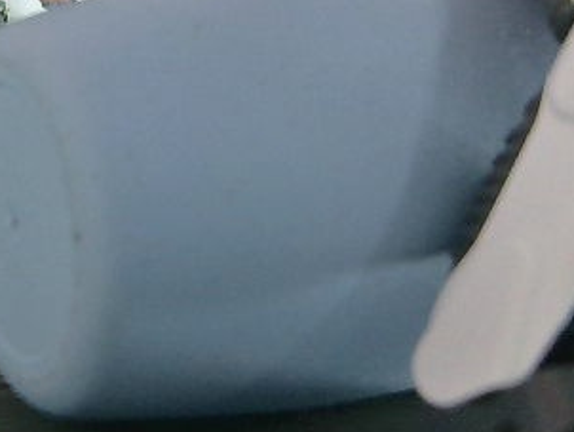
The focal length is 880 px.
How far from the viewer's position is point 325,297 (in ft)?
0.329

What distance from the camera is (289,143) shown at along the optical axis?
0.096 meters

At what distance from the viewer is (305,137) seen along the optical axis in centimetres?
9.6

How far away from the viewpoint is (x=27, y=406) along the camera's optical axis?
0.336 feet

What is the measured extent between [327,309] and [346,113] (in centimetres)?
2.2

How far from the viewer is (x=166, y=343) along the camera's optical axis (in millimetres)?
95

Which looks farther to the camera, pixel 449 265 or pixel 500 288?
pixel 449 265

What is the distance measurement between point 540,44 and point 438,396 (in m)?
0.048

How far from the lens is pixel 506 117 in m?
0.105

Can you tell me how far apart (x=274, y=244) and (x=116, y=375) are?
22 millimetres

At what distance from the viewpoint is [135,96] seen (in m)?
0.093

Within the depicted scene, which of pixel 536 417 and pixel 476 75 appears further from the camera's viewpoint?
pixel 476 75

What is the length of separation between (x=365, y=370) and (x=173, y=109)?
39 millimetres

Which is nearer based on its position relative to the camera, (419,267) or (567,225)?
(567,225)

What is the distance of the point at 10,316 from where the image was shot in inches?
4.11

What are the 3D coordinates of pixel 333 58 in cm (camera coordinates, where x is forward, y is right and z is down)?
(10.0, 0.5, -1.8)

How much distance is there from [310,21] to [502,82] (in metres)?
0.024

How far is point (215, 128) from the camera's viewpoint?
9.4cm

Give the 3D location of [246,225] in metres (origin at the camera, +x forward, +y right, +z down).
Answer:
(0.094, -0.004, 0.001)

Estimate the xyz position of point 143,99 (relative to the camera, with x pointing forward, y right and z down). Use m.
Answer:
(0.093, -0.015, -0.012)
